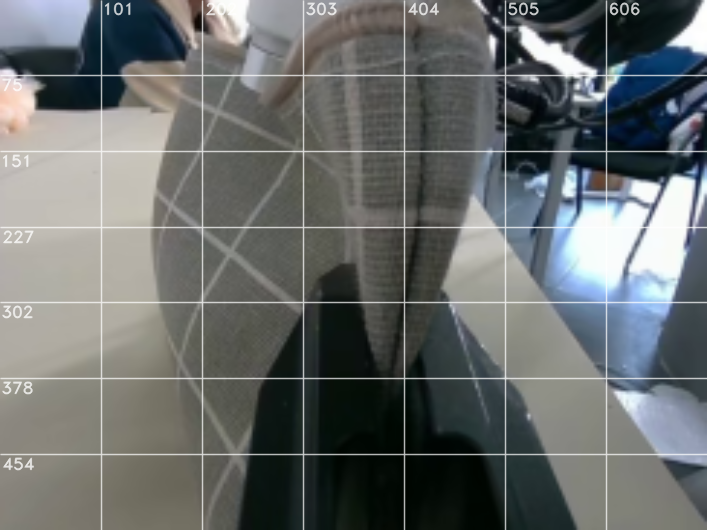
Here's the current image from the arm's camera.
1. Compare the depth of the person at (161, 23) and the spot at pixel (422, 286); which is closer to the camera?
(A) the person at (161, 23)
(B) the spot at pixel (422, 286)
(B)
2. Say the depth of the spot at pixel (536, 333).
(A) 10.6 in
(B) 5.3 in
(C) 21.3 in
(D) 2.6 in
(A)
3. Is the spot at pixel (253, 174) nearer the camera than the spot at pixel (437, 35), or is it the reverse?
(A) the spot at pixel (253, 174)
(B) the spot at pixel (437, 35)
(B)
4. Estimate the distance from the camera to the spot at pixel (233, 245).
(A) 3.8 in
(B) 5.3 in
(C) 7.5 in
(B)
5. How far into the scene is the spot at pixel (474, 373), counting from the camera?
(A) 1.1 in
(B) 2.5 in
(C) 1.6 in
(B)
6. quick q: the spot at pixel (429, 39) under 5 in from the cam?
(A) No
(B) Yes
(B)
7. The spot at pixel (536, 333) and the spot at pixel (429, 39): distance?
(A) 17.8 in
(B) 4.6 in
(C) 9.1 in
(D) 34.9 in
(C)
